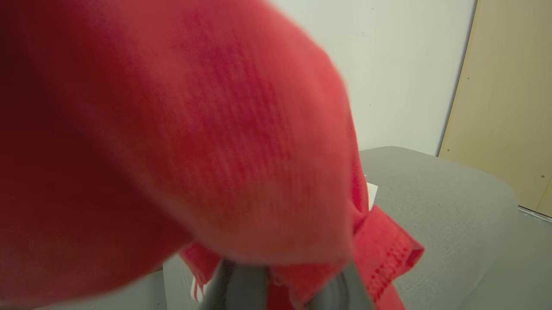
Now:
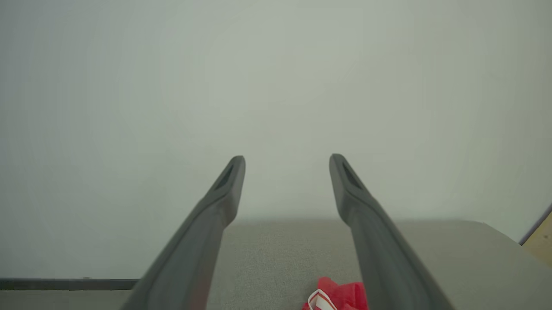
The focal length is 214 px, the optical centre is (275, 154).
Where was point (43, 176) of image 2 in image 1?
out of view
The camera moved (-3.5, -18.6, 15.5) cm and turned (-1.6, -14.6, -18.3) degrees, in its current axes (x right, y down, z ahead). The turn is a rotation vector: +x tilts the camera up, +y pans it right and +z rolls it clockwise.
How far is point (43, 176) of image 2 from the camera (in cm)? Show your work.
Same point in image 1: out of view, so can't triangulate
Depth by eye: about 40.7 cm
